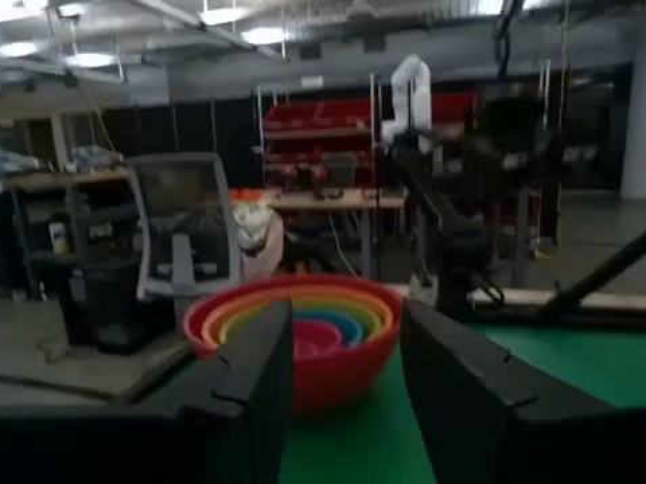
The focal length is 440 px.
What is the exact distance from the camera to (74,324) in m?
2.59

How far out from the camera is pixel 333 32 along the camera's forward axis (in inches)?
178.22

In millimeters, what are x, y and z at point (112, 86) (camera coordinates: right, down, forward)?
(-2357, -1737, 4824)

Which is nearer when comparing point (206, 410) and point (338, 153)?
point (206, 410)

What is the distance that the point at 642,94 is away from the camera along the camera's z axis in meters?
4.28

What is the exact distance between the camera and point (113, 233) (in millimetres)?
3608

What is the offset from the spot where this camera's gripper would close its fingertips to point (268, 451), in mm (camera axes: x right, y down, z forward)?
(-18, 16, -35)

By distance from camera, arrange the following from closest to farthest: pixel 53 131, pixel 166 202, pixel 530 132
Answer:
pixel 530 132
pixel 166 202
pixel 53 131

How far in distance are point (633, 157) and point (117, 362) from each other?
496.4cm

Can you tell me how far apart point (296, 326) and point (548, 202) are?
11.770 ft

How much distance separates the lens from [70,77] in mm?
4845

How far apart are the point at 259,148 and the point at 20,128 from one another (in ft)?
9.18

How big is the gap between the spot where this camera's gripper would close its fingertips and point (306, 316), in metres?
0.49

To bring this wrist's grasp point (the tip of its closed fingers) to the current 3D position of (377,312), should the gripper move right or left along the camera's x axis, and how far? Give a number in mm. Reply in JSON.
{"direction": "right", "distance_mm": 58}

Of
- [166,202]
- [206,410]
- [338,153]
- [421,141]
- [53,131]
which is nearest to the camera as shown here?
[206,410]

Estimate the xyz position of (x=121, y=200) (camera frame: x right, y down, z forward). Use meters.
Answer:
(-1.747, -0.355, 3.746)

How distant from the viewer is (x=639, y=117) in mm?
4329

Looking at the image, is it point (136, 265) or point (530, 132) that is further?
point (136, 265)

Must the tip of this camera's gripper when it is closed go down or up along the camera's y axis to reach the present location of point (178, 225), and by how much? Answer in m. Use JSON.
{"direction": "up", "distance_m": 0.099}

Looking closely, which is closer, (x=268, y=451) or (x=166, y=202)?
(x=268, y=451)

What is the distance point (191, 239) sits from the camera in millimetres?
2020

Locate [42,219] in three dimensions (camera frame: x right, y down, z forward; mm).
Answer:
(-2252, -178, 3439)

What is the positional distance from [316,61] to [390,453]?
4.81m

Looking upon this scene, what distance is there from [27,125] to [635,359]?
5.67 m

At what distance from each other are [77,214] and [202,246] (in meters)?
1.85

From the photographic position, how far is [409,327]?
9.7cm

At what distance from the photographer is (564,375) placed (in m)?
0.53
